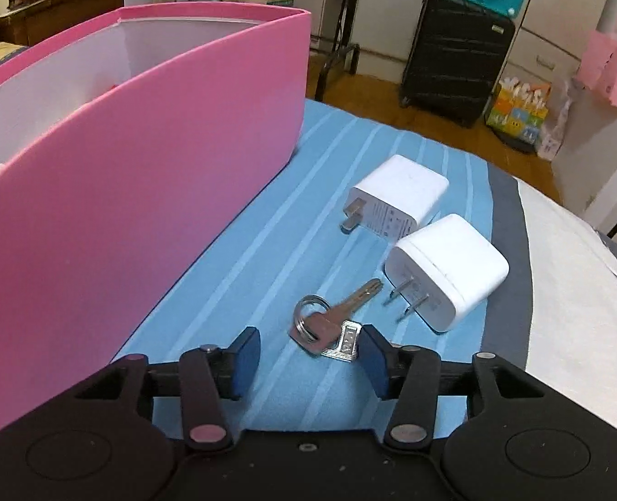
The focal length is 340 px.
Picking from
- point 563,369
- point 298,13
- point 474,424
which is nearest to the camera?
point 474,424

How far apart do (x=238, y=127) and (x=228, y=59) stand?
0.039 metres

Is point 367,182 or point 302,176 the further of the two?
point 302,176

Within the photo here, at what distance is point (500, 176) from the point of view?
0.278 m

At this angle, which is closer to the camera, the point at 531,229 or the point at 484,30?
the point at 531,229

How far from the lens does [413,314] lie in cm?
16.5

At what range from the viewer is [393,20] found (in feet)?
3.911

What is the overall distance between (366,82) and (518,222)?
1.385 m

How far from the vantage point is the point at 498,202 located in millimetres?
242

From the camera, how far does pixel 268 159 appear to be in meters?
0.207

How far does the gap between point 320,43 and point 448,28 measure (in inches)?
26.30

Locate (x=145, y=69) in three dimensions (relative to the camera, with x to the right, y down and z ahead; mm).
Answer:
(-153, -172, 260)

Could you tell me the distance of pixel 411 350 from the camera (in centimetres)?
9.3

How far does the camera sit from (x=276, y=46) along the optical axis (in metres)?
0.154

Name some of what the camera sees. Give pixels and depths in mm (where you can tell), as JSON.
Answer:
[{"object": "split ring", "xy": [297, 318]}, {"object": "blue striped bed cover", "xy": [266, 244], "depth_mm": 193}]

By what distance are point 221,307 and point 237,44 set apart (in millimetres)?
125

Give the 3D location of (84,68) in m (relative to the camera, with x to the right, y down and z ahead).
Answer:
(-0.202, -0.167, 0.223)

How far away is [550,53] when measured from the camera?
1.023 m
